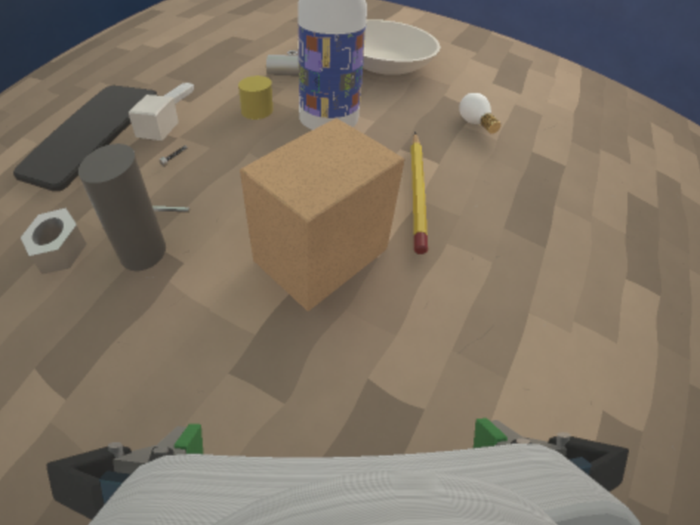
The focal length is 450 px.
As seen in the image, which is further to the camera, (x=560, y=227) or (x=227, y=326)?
(x=560, y=227)

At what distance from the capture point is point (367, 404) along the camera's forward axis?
22.0 cm

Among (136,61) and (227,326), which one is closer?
(227,326)

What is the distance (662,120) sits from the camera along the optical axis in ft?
1.48

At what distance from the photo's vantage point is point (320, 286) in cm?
24.2

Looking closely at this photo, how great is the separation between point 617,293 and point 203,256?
28.2cm

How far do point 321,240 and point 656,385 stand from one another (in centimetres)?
22.9

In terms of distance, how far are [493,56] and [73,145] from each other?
18.49 inches

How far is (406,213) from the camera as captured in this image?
1.002ft

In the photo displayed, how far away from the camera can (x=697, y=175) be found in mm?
387

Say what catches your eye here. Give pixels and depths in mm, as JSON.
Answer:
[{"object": "cap", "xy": [256, 96], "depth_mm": 347}, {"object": "box", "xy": [320, 209], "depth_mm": 198}, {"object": "bottle", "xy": [330, 39], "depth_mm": 291}, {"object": "pencil", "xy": [418, 198], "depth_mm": 303}, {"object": "cylinder", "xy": [123, 206], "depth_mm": 218}, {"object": "block", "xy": [154, 117], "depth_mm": 321}]

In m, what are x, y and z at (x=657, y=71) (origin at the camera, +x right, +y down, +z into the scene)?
(0.511, -0.309, 0.568)

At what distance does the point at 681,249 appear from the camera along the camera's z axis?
0.31 metres

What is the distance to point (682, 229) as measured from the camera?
0.33 metres

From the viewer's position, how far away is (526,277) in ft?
0.91

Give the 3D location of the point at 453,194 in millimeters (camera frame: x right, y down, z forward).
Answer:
(77, -50, 322)

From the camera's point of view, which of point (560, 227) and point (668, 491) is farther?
point (560, 227)

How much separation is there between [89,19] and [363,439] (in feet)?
2.65
